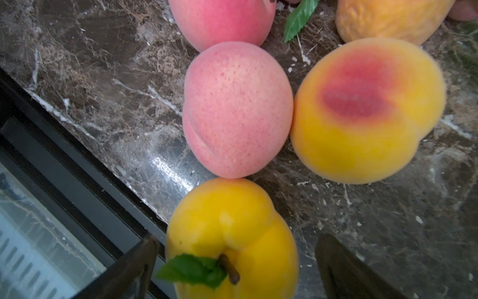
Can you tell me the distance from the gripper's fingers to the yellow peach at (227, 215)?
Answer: approx. 21 millimeters
